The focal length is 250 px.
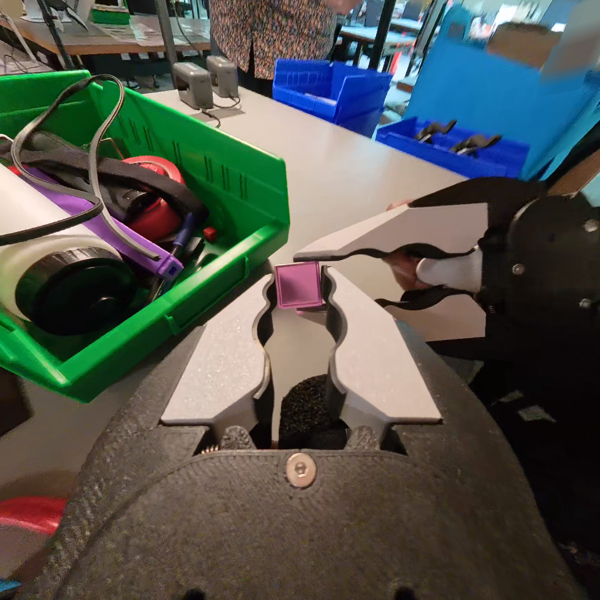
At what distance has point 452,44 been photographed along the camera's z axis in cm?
59.5

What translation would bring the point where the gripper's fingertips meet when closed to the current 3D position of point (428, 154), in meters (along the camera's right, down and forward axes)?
(0.265, -0.283, 0.366)

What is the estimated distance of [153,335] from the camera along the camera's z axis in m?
0.17

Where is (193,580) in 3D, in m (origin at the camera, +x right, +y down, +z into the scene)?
(-0.016, 0.042, 0.038)

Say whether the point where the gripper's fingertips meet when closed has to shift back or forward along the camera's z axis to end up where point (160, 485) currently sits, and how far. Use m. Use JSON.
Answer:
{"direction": "back", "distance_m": 0.104}

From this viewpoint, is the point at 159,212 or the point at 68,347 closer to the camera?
the point at 68,347

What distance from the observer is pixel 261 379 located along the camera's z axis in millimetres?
73

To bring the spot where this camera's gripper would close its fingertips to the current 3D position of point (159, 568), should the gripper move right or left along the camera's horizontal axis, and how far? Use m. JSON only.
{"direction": "left", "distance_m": 0.022}

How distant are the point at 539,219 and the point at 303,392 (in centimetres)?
17.8

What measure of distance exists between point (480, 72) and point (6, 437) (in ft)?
3.09

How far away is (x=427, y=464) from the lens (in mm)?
54

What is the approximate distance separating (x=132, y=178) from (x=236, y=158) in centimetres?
9.2

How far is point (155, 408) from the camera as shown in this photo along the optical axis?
6.6 centimetres

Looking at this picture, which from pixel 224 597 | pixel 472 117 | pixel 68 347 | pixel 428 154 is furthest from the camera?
pixel 472 117

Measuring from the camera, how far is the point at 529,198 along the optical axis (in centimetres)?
13.0

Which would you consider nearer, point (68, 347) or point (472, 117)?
point (68, 347)

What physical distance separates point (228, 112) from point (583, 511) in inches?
29.22

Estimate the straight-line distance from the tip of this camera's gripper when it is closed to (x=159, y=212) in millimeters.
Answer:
172

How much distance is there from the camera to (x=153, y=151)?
0.29 meters

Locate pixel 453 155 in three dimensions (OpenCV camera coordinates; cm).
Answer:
(29.8, -28.0, 48.9)

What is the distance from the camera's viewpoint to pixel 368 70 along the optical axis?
761mm

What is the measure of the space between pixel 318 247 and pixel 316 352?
0.363ft

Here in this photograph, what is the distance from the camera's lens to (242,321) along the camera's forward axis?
0.312 ft

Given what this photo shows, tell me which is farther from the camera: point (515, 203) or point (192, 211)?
point (192, 211)

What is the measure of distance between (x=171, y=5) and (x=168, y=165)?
4.36 m

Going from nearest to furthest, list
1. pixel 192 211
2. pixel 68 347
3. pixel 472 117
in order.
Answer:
pixel 68 347
pixel 192 211
pixel 472 117

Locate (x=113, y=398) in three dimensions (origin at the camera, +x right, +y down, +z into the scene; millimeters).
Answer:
(-131, 69, 176)
